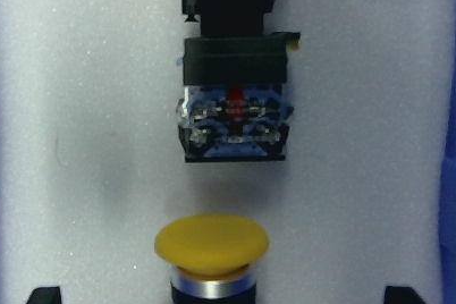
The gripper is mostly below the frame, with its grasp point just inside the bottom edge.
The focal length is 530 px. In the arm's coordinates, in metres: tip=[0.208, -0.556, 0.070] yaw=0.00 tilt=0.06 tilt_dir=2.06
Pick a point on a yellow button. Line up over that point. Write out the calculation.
Yellow button: pixel (212, 245)
Where the gripper would land: (226, 285)
Offset right in the image ≈ -0.004 m
Offset up in the image ≈ 0.011 m
Image right, in the arm's axes = (cos(yaw), sin(yaw)) = (cos(0.00), sin(0.00)) = (1.000, 0.000)
Image up, in the arm's axes = (-sin(yaw), cos(yaw)) = (0.000, 1.000)
Move = offset right × image right + offset up × image up = -0.004 × (1.000, 0.000) + 0.011 × (0.000, 1.000) = (-0.004, 0.011) m
Goal = tip + move = (0.208, -0.556) + (-0.004, 0.011) = (0.204, -0.545) m
Distance to move = √((-0.004)² + 0.011²) = 0.012 m
Already lined up (within 0.02 m)? 0.012 < 0.02, so yes
